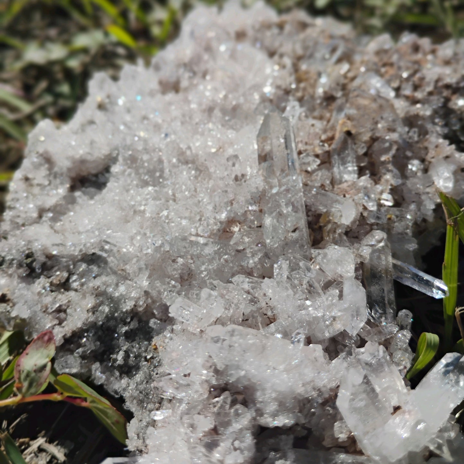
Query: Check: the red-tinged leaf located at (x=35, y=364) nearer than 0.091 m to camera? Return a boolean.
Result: false
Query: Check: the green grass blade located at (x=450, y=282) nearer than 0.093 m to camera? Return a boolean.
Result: false
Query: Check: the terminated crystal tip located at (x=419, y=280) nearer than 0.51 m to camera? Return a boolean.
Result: true
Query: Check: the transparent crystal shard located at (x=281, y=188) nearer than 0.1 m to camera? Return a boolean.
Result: false
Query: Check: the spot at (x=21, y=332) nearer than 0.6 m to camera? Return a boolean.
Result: true
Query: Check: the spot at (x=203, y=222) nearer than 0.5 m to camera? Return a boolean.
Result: true
